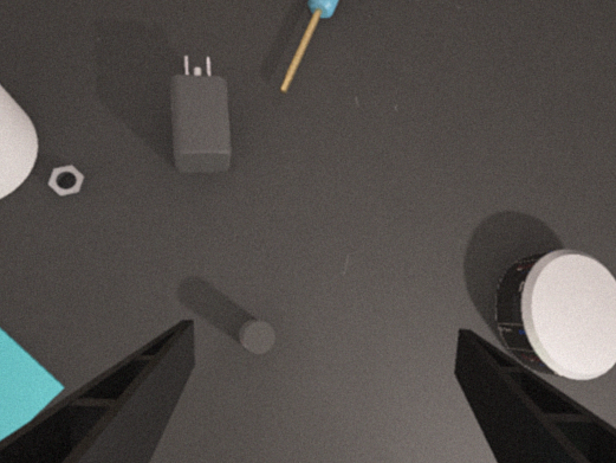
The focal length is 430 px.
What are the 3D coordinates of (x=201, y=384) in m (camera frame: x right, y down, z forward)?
(-0.061, 0.088, 0.254)

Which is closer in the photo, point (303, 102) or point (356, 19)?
point (303, 102)

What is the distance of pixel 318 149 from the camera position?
0.972ft

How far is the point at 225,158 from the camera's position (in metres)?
0.251

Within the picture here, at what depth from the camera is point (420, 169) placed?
312mm

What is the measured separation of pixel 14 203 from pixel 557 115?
0.394m

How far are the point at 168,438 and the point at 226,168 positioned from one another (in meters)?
0.159

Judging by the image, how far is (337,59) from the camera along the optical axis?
312 mm

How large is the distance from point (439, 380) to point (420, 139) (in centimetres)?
17.0

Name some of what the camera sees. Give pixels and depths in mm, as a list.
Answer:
- plug [200, 122]: 241 mm
- can [562, 314]: 279 mm
- nut [60, 175]: 250 mm
- cap [257, 336]: 237 mm

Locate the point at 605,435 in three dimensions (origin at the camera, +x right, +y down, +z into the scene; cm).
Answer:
(4.8, 3.3, 7.0)

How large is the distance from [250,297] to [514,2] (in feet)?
1.086

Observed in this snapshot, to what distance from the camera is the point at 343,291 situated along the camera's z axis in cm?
28.3

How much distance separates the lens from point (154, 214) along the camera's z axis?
0.865 feet

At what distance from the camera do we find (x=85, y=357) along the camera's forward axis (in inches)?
9.55

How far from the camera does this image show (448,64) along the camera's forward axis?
33.4cm
